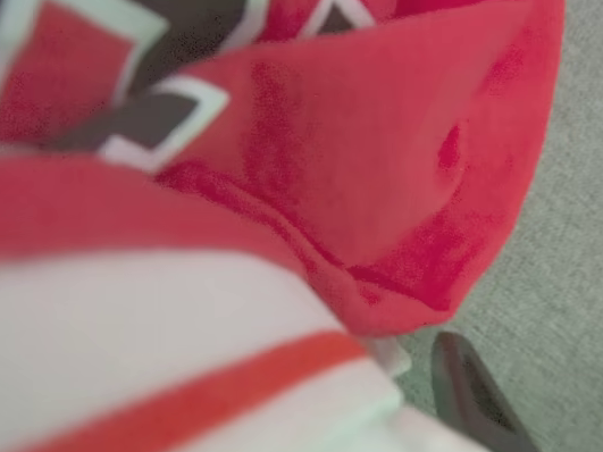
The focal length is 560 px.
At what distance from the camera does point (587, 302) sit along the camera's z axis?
136 millimetres

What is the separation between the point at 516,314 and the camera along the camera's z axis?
0.420ft

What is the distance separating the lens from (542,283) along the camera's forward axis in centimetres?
13.2

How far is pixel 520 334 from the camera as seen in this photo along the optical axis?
12.8cm

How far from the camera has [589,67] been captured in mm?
150

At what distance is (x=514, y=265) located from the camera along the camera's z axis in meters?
0.13

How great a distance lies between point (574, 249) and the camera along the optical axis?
0.14 m
